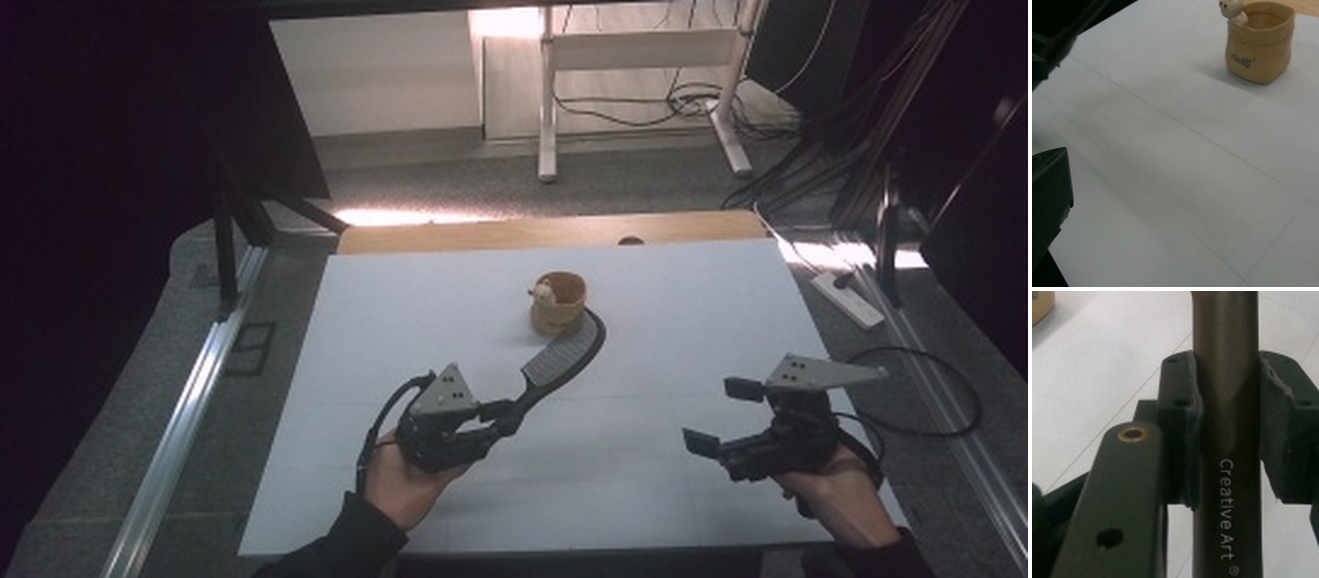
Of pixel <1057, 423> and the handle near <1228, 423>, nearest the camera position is the handle near <1228, 423>.
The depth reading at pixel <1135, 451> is 75 mm.
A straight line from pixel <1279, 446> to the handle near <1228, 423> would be 16 mm long.
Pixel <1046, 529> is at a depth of 68 mm.
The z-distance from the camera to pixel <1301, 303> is 316 mm.
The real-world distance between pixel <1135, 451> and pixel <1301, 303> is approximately 300 mm.
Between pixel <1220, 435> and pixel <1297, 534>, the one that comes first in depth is pixel <1220, 435>.
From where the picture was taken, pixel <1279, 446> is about 87 mm away.
